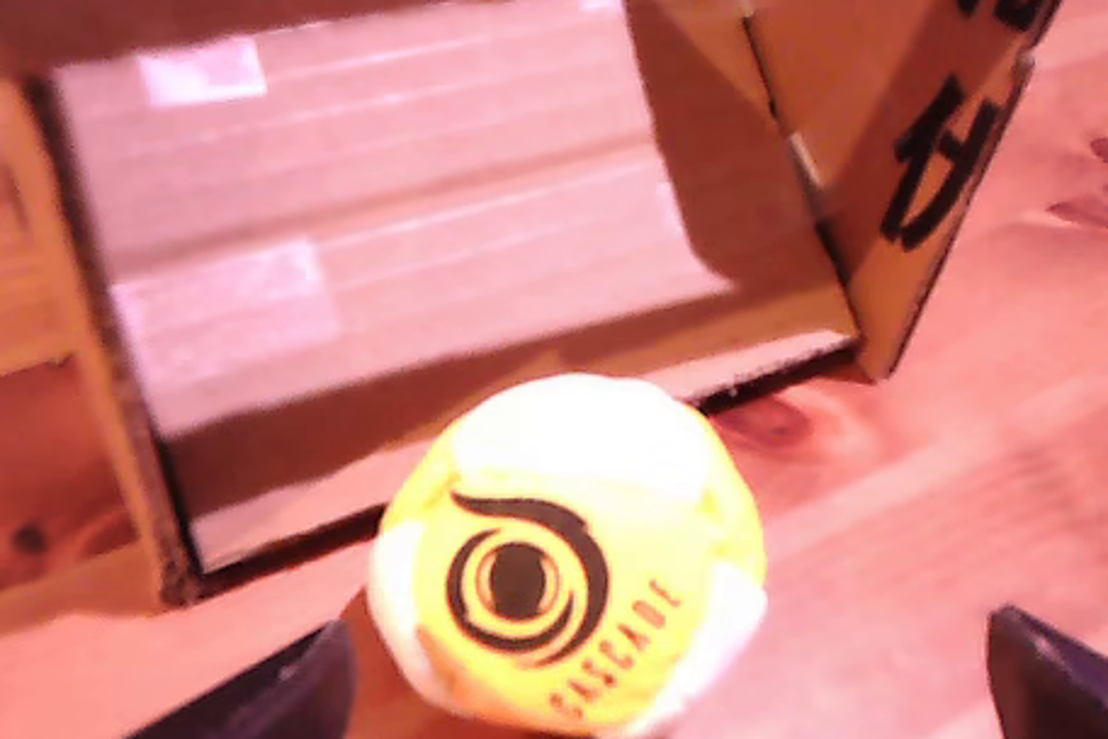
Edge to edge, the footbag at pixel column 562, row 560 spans 5.4 centimetres.
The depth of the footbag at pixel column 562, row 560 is 14.1 centimetres.
